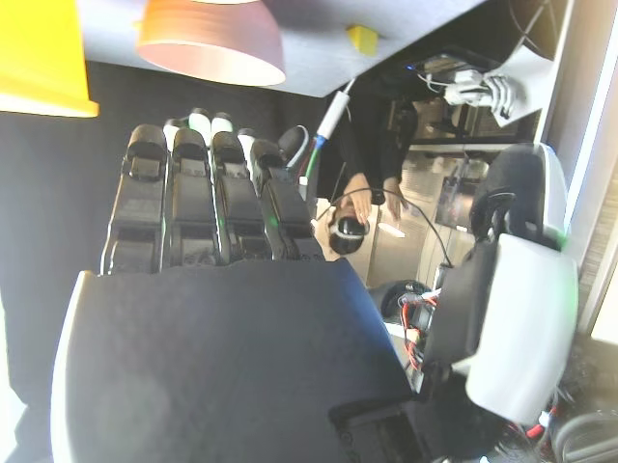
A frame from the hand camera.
### In this picture, how far from the camera is the spot at pixel [594, 395]?
31.3 cm

### How far is the spot at pixel [575, 110] located from the spot at pixel [581, 430]?
35.3 cm

### The spot at pixel [577, 245] or the spot at pixel [505, 84]: which one is farther away from the camera?
the spot at pixel [505, 84]

### How far back from the lens is the spot at pixel [575, 110]?
35.0 cm

### How far into the scene is the spot at pixel [184, 35], counting from the camera?
23.8 cm

